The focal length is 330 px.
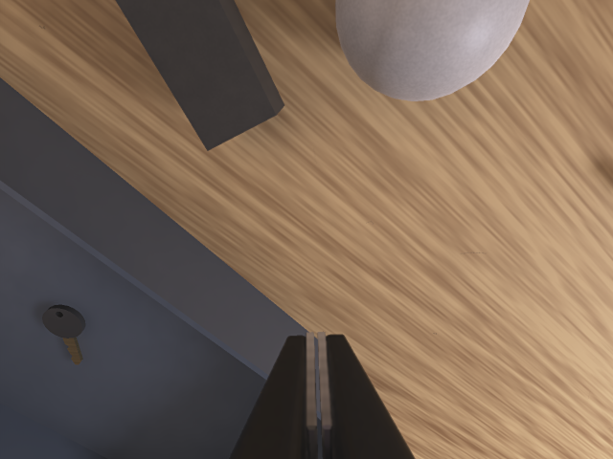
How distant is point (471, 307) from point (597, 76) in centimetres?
11.9

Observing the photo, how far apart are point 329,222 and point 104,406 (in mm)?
197

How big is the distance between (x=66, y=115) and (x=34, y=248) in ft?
0.24

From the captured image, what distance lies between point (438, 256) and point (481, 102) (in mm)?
74

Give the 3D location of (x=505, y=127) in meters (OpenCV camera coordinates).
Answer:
(0.085, -0.044, 0.141)

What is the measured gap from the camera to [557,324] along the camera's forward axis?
7.31 inches

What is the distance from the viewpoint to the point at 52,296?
0.18 metres

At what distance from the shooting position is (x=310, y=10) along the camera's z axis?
123mm

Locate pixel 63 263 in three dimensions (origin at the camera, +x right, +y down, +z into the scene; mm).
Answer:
(-125, 18, 170)

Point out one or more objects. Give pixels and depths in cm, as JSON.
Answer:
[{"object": "tray", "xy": [126, 335], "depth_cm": 19.0}, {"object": "ball", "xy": [424, 42], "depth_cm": 8.3}, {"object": "block", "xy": [207, 64], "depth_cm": 9.9}, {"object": "key", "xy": [66, 327], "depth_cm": 18.5}]

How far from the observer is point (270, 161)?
5.84 inches

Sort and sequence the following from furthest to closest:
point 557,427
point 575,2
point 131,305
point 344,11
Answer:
point 557,427 → point 131,305 → point 575,2 → point 344,11

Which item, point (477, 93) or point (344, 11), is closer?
point (344, 11)

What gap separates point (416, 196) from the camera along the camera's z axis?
0.15 metres

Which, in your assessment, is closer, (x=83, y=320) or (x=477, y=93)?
(x=477, y=93)

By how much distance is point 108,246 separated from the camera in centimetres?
12.2

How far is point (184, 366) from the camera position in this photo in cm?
20.0

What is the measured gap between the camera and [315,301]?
182 millimetres
